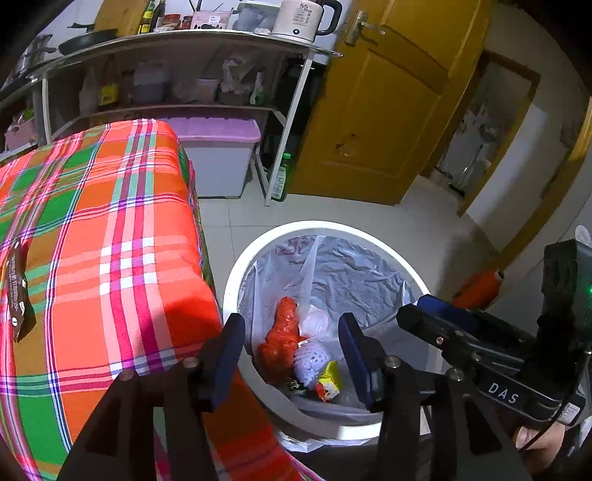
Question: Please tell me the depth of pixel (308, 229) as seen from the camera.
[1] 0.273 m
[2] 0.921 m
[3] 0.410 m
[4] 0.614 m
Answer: [1]

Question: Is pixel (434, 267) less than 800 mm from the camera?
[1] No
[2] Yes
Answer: [1]

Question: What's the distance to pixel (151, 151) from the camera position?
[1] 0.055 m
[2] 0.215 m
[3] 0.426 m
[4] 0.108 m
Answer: [2]

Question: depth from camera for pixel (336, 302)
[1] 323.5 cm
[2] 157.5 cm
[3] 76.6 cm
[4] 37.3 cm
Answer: [4]

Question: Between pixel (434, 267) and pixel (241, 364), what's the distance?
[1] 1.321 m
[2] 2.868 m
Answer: [1]

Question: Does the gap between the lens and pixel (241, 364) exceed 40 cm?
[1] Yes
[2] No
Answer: [2]

